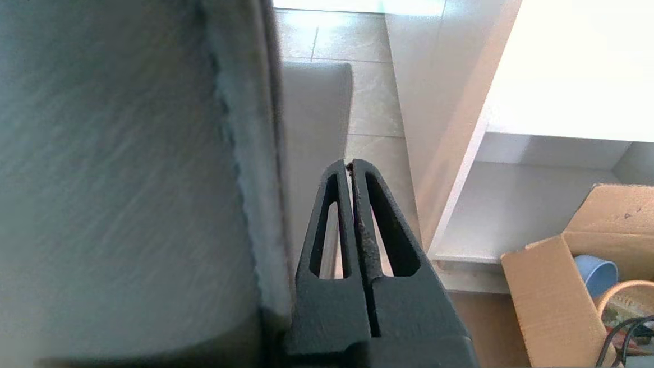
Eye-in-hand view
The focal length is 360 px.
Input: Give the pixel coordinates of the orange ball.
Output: I can't answer that: there isn't an orange ball in the photo.
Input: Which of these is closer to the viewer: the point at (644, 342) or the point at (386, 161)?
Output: Between the point at (644, 342) and the point at (386, 161), the one closer to the camera is the point at (644, 342).
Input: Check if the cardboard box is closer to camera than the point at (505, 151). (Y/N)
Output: Y
